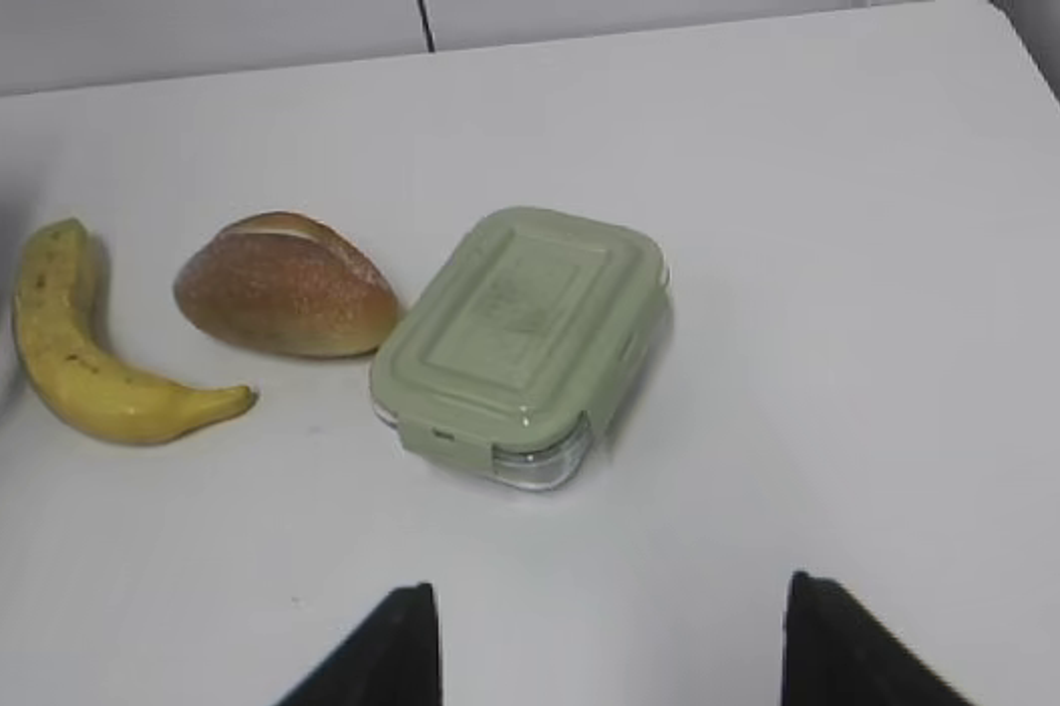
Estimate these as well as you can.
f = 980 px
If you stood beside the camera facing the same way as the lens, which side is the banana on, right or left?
Left
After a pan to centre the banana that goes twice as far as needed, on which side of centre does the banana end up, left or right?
Right
